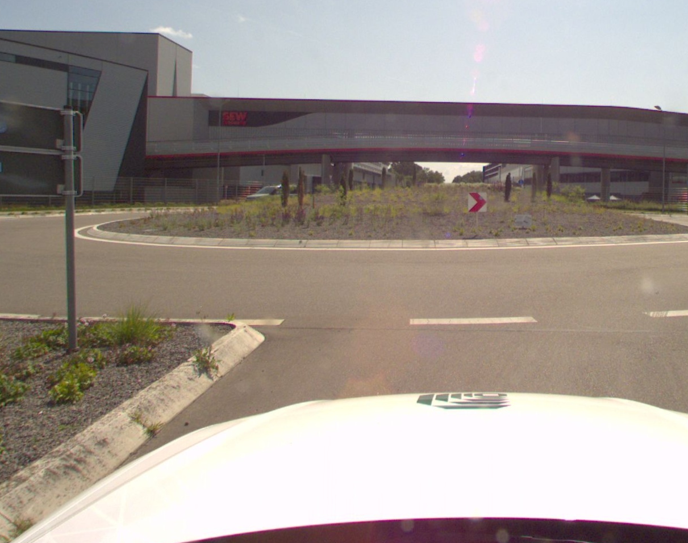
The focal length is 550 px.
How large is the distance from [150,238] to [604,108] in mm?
62046

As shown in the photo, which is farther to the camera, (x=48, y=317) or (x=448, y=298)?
(x=448, y=298)

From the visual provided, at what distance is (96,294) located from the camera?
870 cm

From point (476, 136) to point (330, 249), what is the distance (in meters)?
46.9

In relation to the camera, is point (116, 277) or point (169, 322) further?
point (116, 277)

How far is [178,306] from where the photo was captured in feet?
25.0

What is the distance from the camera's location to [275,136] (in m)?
72.1

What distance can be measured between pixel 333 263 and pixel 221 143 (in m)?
53.0

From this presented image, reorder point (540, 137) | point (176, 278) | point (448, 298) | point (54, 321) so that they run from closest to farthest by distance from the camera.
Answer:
point (54, 321), point (448, 298), point (176, 278), point (540, 137)

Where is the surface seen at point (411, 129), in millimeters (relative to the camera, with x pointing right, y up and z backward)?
(8684, 17892, -68477)

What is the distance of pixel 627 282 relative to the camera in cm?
829

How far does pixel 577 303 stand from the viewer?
278 inches

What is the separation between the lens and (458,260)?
35.9 feet

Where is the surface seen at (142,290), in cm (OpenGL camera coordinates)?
(-279, -21, -885)

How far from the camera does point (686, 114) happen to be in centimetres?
6403

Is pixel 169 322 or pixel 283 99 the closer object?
pixel 169 322

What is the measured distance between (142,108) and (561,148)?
4359 centimetres

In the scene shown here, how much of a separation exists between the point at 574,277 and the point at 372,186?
24898 mm

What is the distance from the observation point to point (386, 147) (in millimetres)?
57410

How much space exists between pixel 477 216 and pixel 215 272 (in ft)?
32.3

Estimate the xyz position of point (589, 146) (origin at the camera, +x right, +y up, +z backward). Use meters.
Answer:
(25.59, 12.66, -52.79)

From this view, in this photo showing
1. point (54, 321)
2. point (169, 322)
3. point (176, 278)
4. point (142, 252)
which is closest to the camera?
point (169, 322)

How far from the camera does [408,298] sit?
7559 mm
